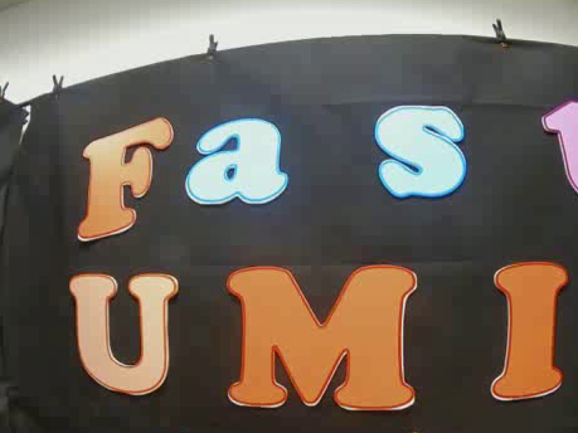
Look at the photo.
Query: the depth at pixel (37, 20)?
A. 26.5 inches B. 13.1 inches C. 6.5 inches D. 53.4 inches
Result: D. 53.4 inches
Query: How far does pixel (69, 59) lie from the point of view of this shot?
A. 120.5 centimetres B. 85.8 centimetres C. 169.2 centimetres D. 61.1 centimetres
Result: A. 120.5 centimetres
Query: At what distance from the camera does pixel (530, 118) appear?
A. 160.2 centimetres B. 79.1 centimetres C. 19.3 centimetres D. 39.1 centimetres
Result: B. 79.1 centimetres
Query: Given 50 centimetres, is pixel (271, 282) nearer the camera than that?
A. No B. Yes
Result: A. No
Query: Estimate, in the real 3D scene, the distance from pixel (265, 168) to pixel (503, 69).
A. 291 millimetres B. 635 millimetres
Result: B. 635 millimetres
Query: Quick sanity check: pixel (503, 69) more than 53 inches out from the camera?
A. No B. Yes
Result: A. No
